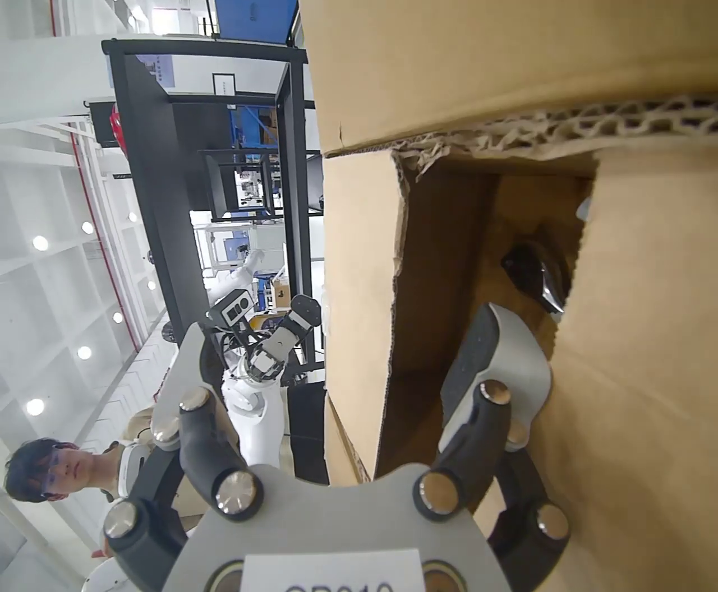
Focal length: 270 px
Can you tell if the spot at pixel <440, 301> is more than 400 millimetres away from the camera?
no
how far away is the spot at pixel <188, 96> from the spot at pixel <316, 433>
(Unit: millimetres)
I get 1094 millimetres.
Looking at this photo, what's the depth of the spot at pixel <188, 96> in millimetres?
Roughly 749 millimetres.
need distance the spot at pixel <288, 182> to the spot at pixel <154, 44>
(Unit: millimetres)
About 449 millimetres.
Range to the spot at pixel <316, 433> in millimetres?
862 millimetres.
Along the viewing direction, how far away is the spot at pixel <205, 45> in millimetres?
474 millimetres from the camera.
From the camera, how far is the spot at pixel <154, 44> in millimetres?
It's about 448 millimetres away.
